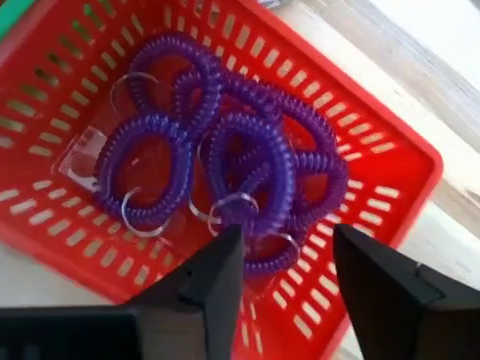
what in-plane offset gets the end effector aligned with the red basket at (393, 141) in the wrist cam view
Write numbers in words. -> Right by five centimetres and up by two centimetres
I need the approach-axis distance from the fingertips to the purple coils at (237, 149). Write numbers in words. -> Six centimetres
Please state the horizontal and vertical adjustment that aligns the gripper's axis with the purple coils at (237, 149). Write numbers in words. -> Left by two centimetres and up by one centimetre
